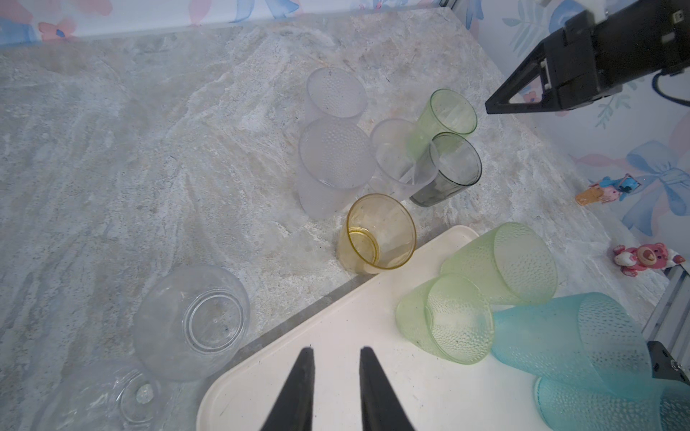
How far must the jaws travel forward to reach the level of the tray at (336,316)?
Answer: About 136mm
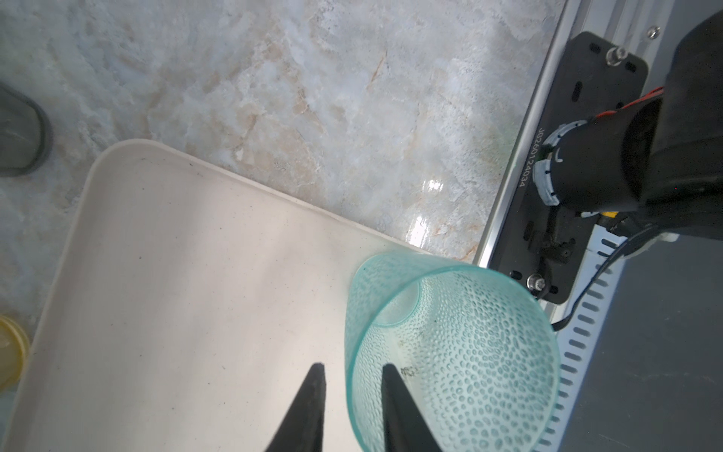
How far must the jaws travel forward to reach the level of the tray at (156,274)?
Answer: About 93mm
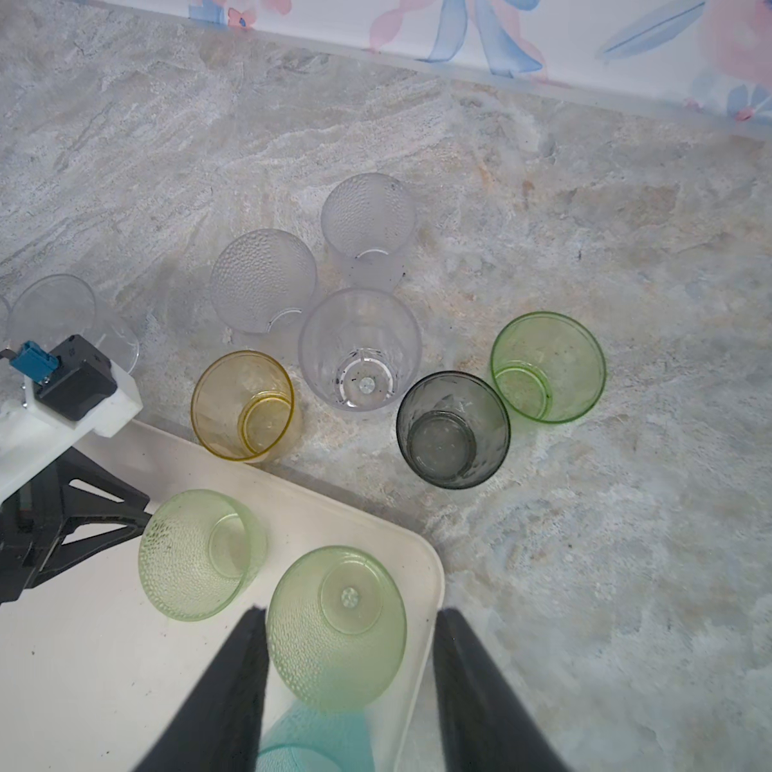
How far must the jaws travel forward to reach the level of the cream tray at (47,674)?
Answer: About 147mm
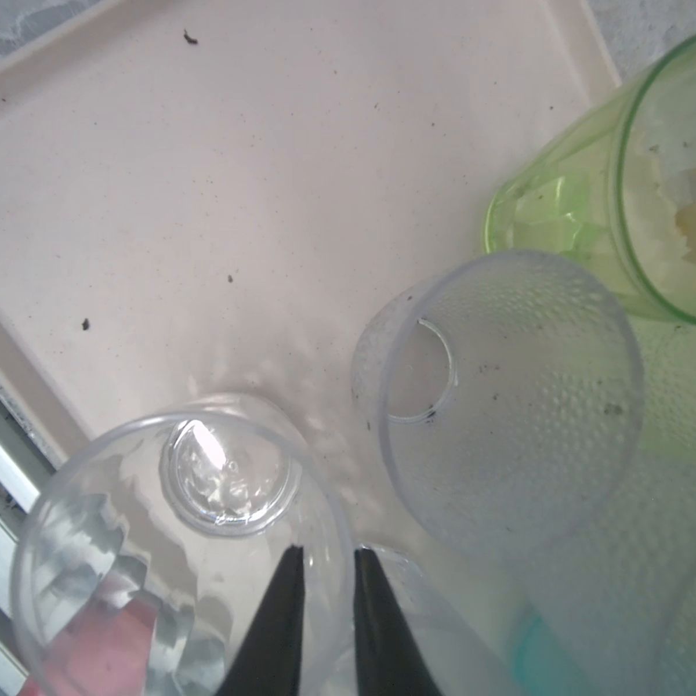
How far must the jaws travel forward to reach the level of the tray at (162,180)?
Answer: About 100mm
